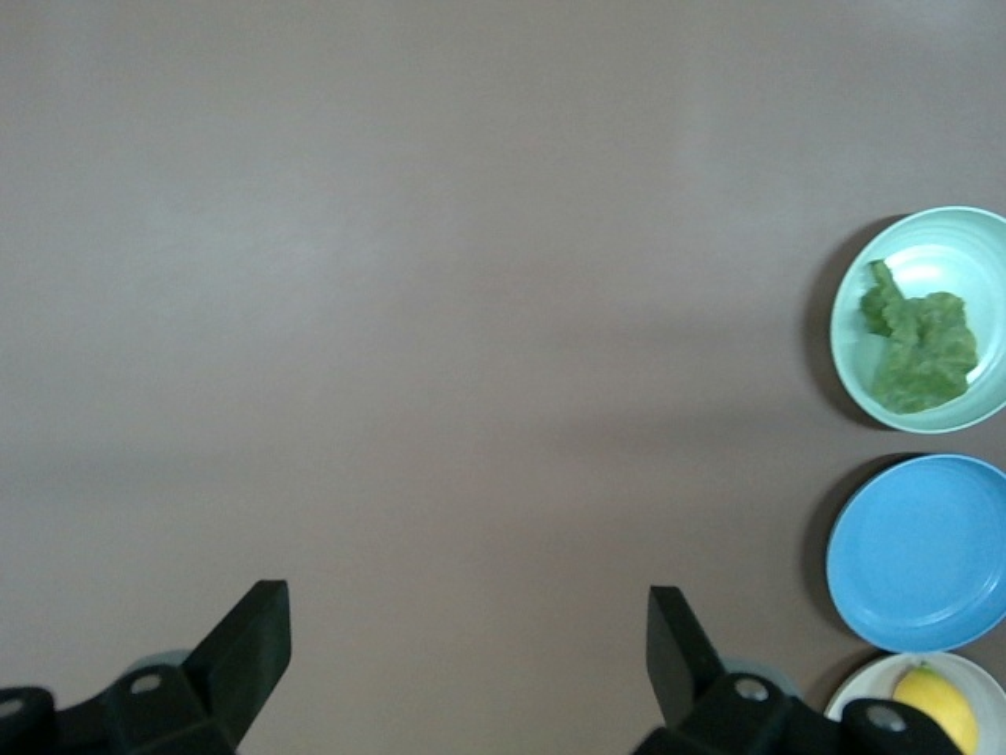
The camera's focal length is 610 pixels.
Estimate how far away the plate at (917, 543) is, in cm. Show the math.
Physical span: about 19.0 cm
Opposite edges: (916, 458), (916, 651)
Span in pixels = 651 - 458 = 193 px
Depth = focal length * physical span / span in pixels = 610 * 19.0 / 193 = 60.1 cm
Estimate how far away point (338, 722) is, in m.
0.596
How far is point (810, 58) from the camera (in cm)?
51.7
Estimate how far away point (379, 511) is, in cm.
56.4
